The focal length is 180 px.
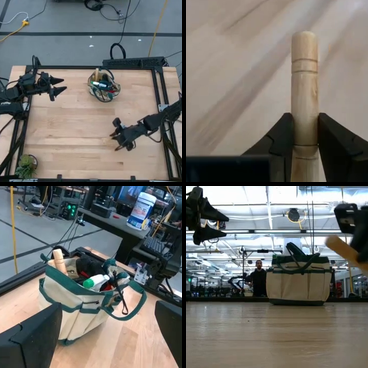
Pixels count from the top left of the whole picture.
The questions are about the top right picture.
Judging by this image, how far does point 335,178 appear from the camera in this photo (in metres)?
0.070

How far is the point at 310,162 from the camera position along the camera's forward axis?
9.9cm

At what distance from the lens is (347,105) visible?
22.0cm

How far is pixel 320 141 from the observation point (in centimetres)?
8.9

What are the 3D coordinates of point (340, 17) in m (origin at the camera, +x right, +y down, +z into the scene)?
(0.103, -0.119, 0.272)

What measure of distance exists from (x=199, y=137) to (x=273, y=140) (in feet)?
0.349

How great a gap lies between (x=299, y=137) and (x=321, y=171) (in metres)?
0.103

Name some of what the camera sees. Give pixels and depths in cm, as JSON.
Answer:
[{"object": "wooden tool handle", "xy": [305, 95], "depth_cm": 10.4}]

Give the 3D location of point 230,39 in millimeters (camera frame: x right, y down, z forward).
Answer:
(-50, -56, 191)

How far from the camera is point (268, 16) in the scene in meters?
0.220

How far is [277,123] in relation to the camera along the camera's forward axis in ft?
0.294

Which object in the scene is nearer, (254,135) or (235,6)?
(254,135)

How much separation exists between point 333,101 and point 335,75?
0.038m

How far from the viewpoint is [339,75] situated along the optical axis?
0.760 ft

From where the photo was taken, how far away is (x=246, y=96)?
0.582 ft

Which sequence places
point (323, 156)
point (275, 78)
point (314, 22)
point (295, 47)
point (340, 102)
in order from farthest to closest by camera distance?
point (314, 22) > point (340, 102) > point (275, 78) > point (295, 47) > point (323, 156)

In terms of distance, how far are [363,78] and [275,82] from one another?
0.139 m

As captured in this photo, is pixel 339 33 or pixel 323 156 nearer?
pixel 323 156
